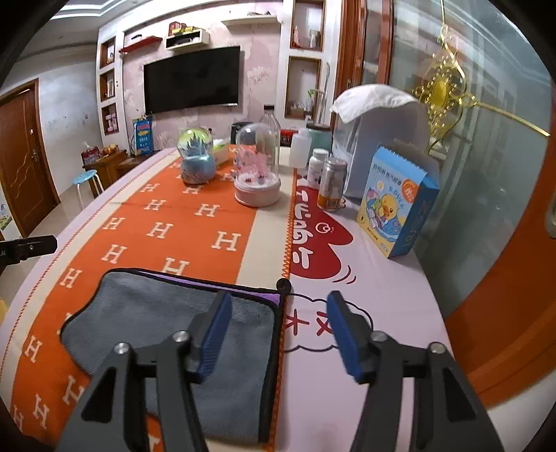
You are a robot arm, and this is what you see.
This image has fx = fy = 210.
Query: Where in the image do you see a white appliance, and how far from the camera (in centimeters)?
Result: (x=378, y=139), 39.4 cm
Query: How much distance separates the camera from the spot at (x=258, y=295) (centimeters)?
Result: Around 27.4 cm.
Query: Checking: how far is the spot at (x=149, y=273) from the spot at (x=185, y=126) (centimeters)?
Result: About 222.7 cm.
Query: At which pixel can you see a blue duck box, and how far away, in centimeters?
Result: (x=396, y=205), 32.0 cm
